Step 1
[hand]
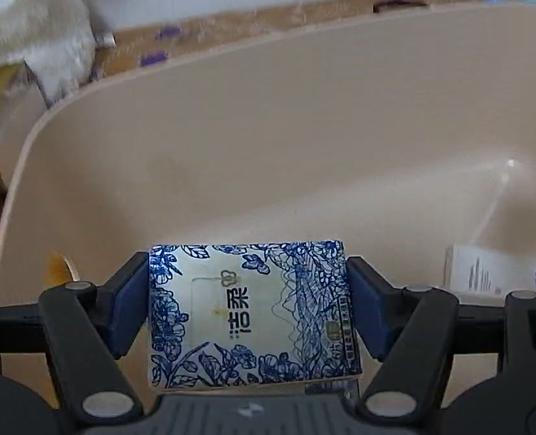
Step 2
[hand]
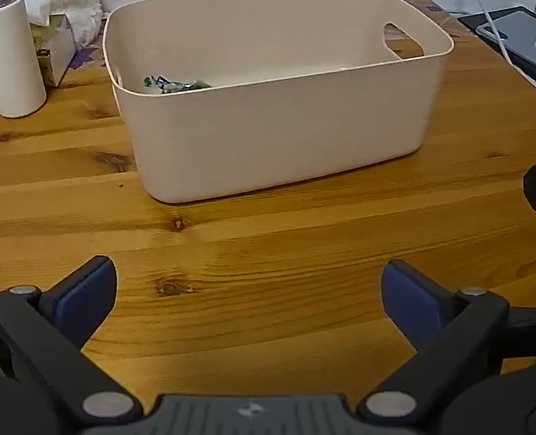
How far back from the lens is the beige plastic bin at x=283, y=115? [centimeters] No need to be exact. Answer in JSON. {"value_cm": 35}
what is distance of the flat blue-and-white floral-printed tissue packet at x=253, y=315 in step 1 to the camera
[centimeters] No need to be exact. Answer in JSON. {"value_cm": 14}
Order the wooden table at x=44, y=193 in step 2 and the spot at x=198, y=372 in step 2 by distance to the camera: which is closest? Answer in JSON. {"value": "spot at x=198, y=372 in step 2"}
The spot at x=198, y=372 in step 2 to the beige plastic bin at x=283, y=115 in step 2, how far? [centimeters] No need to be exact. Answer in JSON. {"value_cm": 19}
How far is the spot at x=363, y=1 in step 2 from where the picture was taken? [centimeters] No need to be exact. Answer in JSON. {"value_cm": 50}
